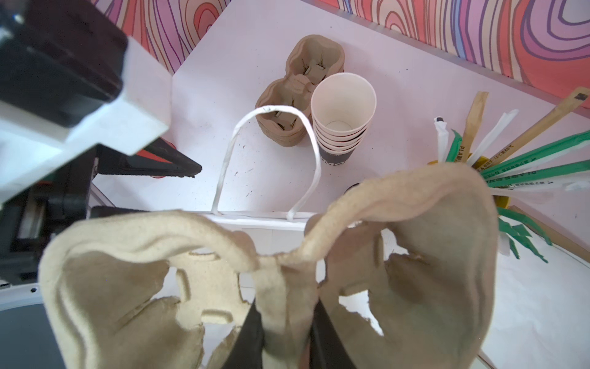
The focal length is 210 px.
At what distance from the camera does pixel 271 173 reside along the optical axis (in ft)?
1.553

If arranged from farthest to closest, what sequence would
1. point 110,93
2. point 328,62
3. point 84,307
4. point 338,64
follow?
point 328,62 > point 338,64 > point 84,307 > point 110,93

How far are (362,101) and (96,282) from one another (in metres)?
0.344

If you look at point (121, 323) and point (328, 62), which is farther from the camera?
point (328, 62)

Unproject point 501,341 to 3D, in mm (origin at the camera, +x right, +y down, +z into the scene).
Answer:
(327, 220, 310)

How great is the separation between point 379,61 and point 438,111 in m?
0.174

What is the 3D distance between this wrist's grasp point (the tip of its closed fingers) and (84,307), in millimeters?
95

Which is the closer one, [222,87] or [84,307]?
[84,307]

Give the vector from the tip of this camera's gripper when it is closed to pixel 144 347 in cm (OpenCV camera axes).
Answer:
(-7.7, 3.3, 1.7)

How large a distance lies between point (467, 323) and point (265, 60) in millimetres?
599

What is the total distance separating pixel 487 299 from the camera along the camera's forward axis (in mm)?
90

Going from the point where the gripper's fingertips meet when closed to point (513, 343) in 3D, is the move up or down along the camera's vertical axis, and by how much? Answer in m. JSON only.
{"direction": "down", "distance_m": 0.171}

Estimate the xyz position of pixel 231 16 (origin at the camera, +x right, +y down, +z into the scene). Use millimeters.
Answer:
(-155, -456, 604)

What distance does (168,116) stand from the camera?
9.2 cm

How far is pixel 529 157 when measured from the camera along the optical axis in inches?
10.31

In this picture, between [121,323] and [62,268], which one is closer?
[62,268]

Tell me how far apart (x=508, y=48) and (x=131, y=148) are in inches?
26.52

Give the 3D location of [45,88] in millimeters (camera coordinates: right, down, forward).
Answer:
(-81, -30, 69)

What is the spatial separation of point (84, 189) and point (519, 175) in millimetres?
460

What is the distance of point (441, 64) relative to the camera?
0.472 metres

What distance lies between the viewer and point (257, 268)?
74 millimetres

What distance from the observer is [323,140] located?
1.093 feet

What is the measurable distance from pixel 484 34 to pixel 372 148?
0.316 metres

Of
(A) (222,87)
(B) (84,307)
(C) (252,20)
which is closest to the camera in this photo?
(B) (84,307)

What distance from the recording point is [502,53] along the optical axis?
43.8 centimetres

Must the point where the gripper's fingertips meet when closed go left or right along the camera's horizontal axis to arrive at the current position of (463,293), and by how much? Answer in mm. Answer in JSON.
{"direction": "right", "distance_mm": 83}

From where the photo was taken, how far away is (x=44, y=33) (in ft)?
0.203
